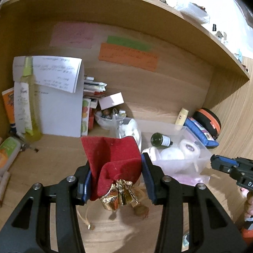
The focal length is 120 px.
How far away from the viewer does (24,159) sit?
195 mm

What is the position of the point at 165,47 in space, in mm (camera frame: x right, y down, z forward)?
(150, -289, 356)

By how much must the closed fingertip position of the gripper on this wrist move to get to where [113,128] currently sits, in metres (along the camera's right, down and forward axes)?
(-0.023, -0.028, 0.164)

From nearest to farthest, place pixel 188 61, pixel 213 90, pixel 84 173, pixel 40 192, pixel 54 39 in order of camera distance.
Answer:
pixel 40 192 < pixel 84 173 < pixel 54 39 < pixel 188 61 < pixel 213 90

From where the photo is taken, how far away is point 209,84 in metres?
0.468

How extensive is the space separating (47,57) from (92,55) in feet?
0.598

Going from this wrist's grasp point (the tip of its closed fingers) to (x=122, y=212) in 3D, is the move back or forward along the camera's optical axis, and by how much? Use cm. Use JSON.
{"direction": "forward", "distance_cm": 4.2}

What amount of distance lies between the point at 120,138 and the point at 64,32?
375mm

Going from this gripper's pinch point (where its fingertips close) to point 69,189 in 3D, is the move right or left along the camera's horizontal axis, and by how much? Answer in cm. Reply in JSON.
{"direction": "left", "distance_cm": 2.8}

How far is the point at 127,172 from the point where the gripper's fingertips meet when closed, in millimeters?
34

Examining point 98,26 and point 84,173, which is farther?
point 98,26

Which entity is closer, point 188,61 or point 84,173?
point 84,173

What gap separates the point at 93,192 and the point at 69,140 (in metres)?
0.257

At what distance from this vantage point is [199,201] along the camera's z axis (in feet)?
0.170

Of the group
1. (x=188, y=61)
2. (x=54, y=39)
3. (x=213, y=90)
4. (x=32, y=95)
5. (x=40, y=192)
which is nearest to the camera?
(x=40, y=192)

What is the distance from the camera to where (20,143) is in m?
0.210

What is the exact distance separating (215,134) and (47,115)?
601 mm

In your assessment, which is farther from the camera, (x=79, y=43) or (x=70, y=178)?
(x=79, y=43)

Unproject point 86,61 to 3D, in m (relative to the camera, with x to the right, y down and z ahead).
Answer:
(-0.127, -0.213, 0.333)

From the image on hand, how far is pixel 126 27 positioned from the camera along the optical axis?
0.291m

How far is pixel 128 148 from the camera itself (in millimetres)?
128

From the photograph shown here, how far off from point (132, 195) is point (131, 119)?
238mm

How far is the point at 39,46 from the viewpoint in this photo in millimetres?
251

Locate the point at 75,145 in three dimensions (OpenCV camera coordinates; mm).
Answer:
(-135, 49, 293)

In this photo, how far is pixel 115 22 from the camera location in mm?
262

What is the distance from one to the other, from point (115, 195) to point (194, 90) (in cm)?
55.6

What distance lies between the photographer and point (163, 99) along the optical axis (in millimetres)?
470
